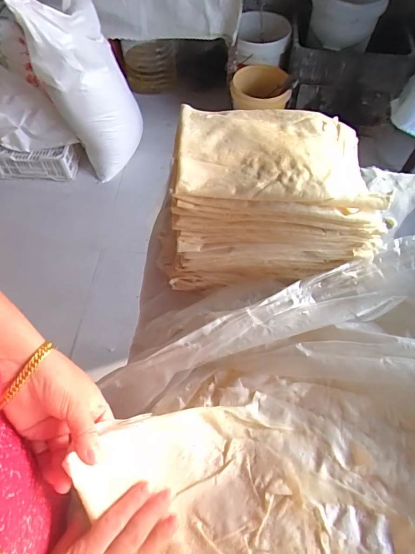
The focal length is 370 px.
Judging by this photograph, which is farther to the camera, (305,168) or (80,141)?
(80,141)

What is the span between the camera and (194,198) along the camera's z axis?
1.331 ft

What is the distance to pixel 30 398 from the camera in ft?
1.070

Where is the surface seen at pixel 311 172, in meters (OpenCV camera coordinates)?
(0.111, -0.112, 0.398)

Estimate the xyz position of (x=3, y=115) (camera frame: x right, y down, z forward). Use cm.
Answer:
(-75.3, -59.7, 137.0)

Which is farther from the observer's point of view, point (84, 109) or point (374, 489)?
point (84, 109)

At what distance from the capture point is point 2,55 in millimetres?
1380

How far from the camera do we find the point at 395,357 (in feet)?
1.306

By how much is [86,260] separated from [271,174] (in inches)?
46.19

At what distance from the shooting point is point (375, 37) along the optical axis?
4.406ft

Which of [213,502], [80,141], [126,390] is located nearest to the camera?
[213,502]

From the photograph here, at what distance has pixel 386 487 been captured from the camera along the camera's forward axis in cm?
37.5

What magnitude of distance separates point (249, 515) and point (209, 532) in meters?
0.042

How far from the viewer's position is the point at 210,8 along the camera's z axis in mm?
1315

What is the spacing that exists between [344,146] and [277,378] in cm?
30.7

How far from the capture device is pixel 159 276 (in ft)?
1.751

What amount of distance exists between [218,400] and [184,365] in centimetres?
5.8

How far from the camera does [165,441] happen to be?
37.3 cm

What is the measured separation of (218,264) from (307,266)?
0.113 metres

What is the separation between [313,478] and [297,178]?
0.310m

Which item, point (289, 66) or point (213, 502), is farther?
point (289, 66)

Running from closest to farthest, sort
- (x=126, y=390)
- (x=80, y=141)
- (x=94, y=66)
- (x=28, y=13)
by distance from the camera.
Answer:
(x=126, y=390) < (x=28, y=13) < (x=94, y=66) < (x=80, y=141)

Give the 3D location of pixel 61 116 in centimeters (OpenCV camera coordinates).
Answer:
(-55.1, -60.4, 139.9)
